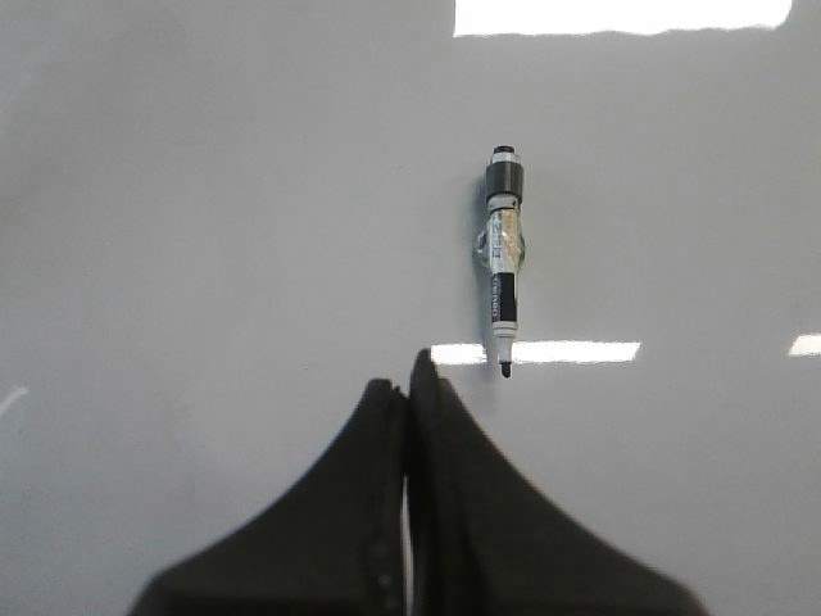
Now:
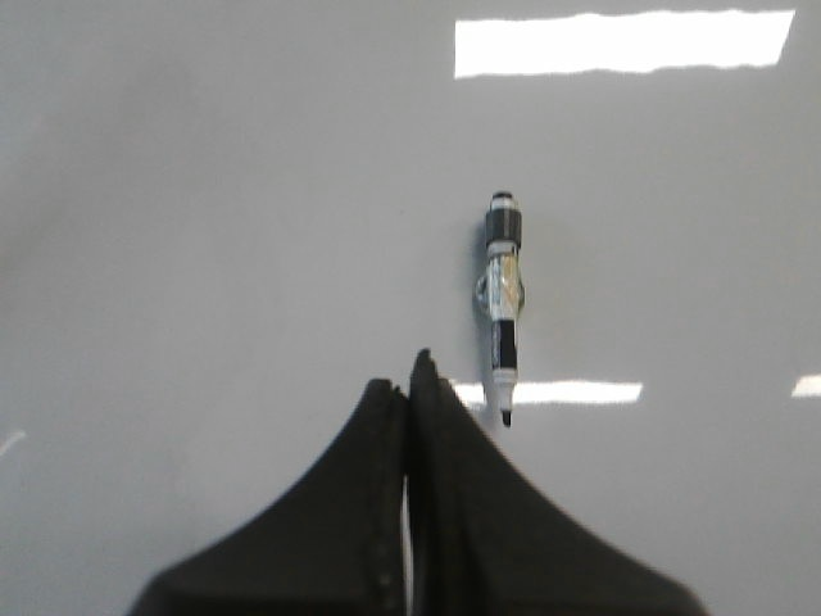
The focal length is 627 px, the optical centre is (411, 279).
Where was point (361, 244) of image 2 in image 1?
[360, 200]
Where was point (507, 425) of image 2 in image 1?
[506, 376]
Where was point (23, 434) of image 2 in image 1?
[22, 387]
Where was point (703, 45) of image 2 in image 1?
[710, 1]
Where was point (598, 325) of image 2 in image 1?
[599, 283]
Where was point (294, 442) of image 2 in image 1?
[294, 396]
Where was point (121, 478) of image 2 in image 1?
[120, 431]
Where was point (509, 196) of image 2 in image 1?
[511, 150]
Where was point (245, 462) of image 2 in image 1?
[245, 416]
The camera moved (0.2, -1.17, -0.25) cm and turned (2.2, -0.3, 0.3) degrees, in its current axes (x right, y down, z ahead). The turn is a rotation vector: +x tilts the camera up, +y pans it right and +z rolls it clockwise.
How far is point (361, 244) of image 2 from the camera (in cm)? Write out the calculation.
In image 1: (360, 200)
Lens distortion: small
Corrected for the turn = (360, 200) rotated by (-2.2, 0.3, -0.3) degrees = (363, 225)
Disparity in y = 225 − 244 = -19 px
Pixels from centre = 225 − 279 = -54 px
Depth = (focal length × move down − pixels from centre × move ahead) / disparity = (627 × (-1.17) − (-54) × (-0.25)) / (-19) = (-733.59 − 13.5) / (-19) = -747.09 / (-19) = 39.3 cm
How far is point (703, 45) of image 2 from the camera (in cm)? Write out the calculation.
In image 1: (710, 1)
Lens distortion: small
Corrected for the turn = (710, 1) rotated by (-2.2, 0.3, -0.3) degrees = (708, 27)
Disparity in y = 27 − 45 = -18 px
Pixels from centre = 27 − 279 = -252 px
Depth = (focal length × move down − pixels from centre × move ahead) / disparity = (627 × (-1.17) − (-252) × (-0.25)) / (-18) = (-733.59 − 63) / (-18) = -796.59 / (-18) = 44.3 cm
